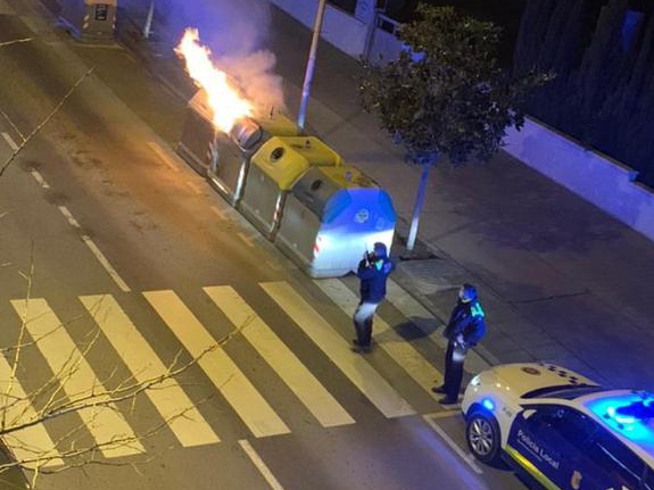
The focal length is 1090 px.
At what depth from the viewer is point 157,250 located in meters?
16.4

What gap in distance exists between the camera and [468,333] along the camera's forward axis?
13.4 metres

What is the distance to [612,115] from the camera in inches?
872

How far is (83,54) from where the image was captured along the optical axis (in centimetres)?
2473

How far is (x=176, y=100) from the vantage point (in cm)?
2294

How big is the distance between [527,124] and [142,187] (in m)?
8.61

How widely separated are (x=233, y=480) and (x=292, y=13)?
21996 mm

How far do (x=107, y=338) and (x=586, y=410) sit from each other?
5.97 m

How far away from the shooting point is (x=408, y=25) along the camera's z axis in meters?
17.0

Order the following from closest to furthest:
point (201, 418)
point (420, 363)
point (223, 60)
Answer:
point (201, 418)
point (420, 363)
point (223, 60)

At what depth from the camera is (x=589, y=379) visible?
14681 mm

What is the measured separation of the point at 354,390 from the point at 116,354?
2.97m

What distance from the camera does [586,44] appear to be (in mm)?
27283

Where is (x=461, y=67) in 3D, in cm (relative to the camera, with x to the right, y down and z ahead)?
(201, -265, 1620)

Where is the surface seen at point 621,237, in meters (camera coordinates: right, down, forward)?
(5.41, -0.15, 19.95)

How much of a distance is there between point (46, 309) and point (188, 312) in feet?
6.11

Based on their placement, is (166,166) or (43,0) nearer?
(166,166)

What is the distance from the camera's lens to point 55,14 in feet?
88.7

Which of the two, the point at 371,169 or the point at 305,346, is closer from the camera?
the point at 305,346

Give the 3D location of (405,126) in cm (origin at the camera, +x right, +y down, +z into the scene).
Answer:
(120, -181, 1664)

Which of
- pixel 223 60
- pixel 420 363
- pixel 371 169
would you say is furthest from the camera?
pixel 223 60

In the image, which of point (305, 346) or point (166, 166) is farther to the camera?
point (166, 166)

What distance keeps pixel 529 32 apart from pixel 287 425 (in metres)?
15.3
